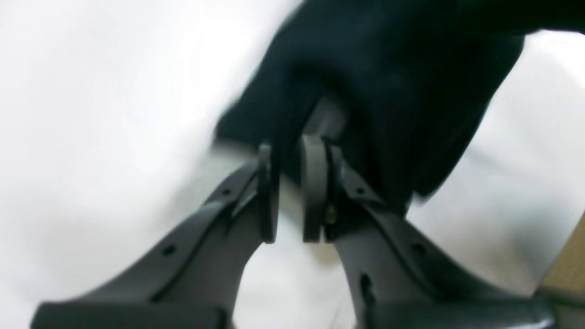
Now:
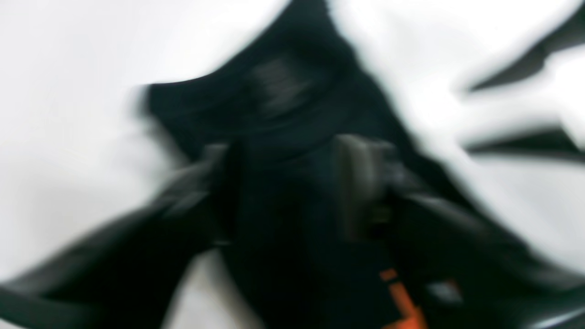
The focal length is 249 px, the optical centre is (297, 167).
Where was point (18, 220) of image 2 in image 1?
[49, 146]
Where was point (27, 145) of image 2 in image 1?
[59, 86]
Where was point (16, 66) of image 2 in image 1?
[51, 24]
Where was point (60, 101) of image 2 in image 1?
[87, 51]
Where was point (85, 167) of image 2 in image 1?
[107, 102]
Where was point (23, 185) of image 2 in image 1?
[54, 118]
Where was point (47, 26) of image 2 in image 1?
out of view
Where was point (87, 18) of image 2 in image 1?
out of view
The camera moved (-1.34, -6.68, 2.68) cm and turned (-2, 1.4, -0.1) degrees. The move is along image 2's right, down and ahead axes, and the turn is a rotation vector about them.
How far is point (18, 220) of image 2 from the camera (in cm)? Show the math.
Match in image 1: (49, 146)
Lens distortion: too large to triangulate
Depth by eye ≈ 18.3 cm
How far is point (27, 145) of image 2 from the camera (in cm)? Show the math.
Match in image 1: (59, 86)
Lens distortion: too large to triangulate
Depth by eye ≈ 19.5 cm
